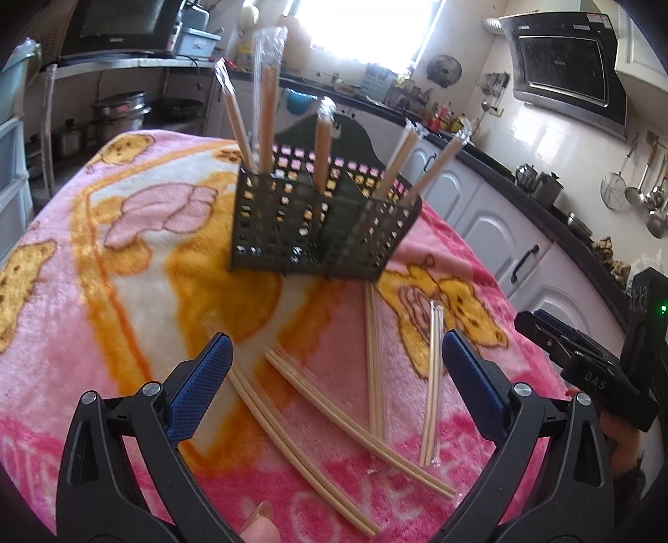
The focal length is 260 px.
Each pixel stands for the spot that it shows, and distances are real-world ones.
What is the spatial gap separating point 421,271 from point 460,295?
0.072m

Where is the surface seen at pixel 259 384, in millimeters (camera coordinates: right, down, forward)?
(-54, 86, 170)

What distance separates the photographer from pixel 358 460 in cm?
14.6

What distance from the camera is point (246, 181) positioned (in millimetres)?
190

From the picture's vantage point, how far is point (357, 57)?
1.514 m

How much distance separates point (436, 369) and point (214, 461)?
215 mm

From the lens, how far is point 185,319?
18.5 cm

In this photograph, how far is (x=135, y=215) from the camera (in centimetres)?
24.7

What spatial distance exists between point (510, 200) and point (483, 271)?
384 mm

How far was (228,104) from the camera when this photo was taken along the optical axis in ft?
0.431

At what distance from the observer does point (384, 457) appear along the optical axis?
5.73 inches

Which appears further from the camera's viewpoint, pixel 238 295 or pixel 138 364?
pixel 238 295

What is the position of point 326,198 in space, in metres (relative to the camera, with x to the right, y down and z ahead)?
(-0.006, -0.059, 0.217)

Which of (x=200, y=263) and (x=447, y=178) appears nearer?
(x=200, y=263)

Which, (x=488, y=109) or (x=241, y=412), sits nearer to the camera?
(x=241, y=412)

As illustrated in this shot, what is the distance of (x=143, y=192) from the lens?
11.27 inches

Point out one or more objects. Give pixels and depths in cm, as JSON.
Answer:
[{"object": "dark perforated utensil caddy", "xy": [317, 226], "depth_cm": 23.9}, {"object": "pink bear blanket", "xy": [125, 259], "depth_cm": 19.9}]

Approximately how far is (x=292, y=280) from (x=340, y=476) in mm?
191
